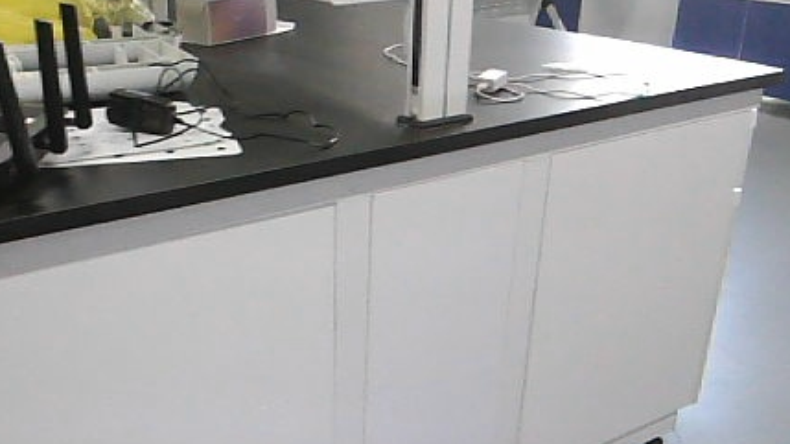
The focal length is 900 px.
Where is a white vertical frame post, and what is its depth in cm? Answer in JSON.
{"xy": [437, 13], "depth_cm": 124.4}
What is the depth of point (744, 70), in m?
1.61
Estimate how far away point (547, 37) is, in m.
1.94
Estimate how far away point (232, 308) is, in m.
1.18
